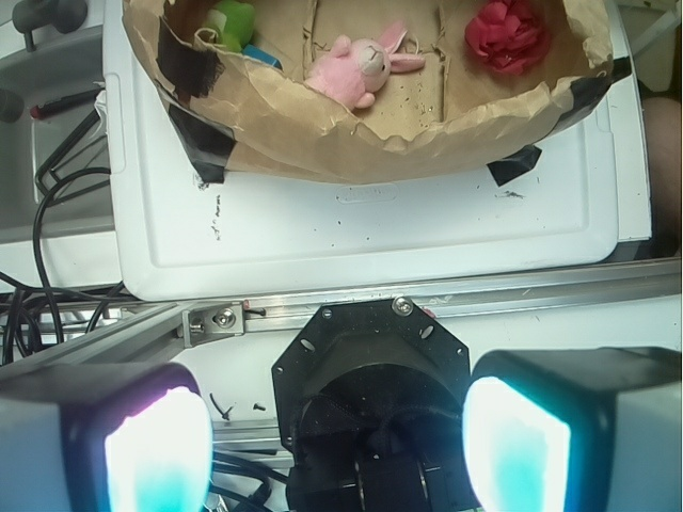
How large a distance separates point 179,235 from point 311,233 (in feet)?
0.35

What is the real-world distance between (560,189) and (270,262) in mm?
240

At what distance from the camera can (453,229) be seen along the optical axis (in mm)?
276

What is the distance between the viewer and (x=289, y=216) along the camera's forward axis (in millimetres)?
281

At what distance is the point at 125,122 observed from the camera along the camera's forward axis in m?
0.28

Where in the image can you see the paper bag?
(353, 144)

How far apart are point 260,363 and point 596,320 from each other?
28.2 cm

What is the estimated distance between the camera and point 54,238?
304 millimetres

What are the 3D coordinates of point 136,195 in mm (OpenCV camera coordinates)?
(-153, -53, 280)

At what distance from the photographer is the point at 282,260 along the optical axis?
28.0cm

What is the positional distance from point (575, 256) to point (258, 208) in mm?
257

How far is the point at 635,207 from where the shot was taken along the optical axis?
0.878 ft

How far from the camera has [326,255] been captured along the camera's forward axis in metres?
0.28

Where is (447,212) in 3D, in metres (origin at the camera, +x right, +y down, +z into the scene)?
(0.097, -0.038, 0.276)

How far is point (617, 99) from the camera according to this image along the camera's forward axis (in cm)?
27.1

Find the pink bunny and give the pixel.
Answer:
[359,67]
